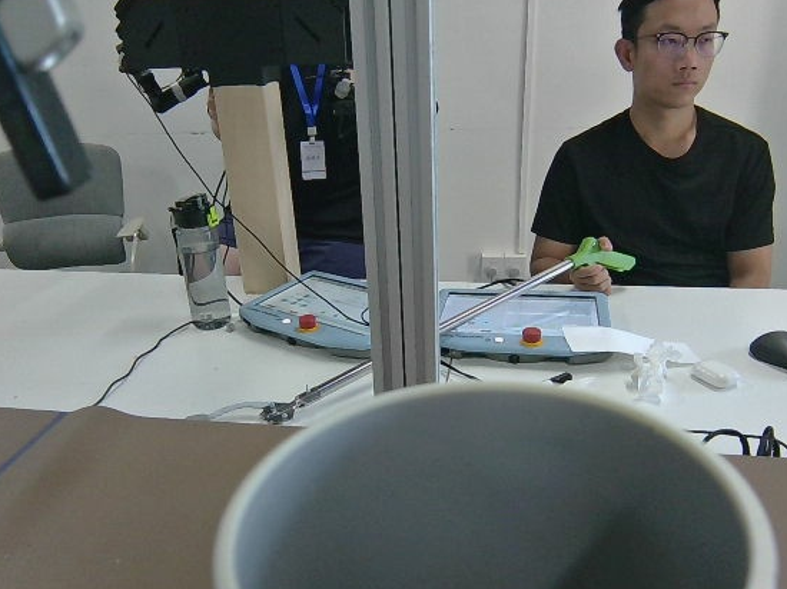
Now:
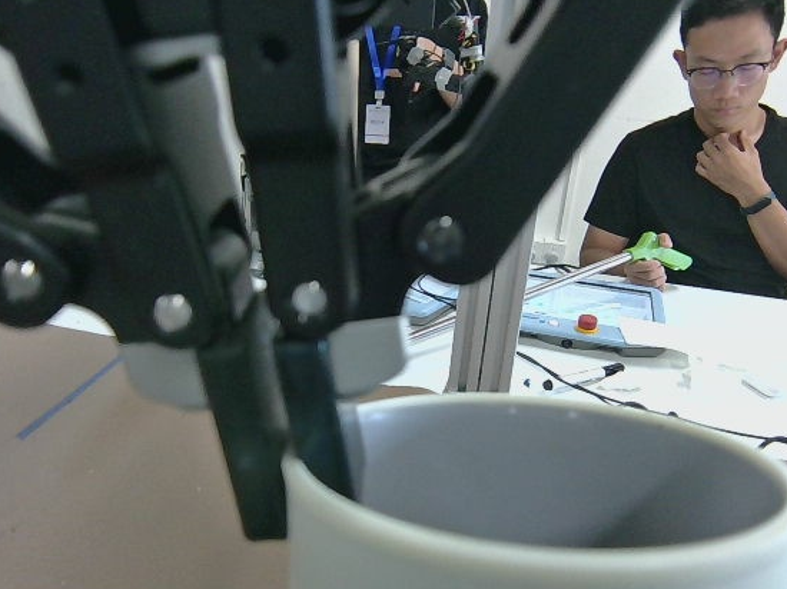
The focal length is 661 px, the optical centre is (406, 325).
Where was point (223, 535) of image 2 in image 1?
out of view
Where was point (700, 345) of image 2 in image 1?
[646, 344]
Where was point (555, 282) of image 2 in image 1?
[500, 297]
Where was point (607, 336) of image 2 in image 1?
[553, 347]
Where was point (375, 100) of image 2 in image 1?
[308, 137]
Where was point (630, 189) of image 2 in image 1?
[569, 196]
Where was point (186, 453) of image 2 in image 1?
[107, 524]
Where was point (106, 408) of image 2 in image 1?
[27, 485]
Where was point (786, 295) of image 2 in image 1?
[735, 282]
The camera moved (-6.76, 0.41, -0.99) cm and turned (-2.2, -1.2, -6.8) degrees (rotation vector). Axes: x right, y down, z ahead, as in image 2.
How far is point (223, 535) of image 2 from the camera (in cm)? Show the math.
Match in image 1: out of view, so can't triangulate
Depth ≈ 51.6 cm
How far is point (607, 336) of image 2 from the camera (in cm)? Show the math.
Match in image 1: (553, 347)
Lens distortion: small
Corrected for the turn = (553, 347) rotated by (2.2, 1.2, 6.8) degrees = (565, 340)
Parallax in x = 565 - 607 = -42 px
Pixels from centre = 565 - 406 = 159 px
Depth = (focal length * move right - pixels from centre * move ahead) / parallax = (661 * (-6.76) - 159 * (-0.99)) / (-42) = (-4468.36 - (-157.41)) / (-42) = -4310.95 / (-42) = 102.6 cm
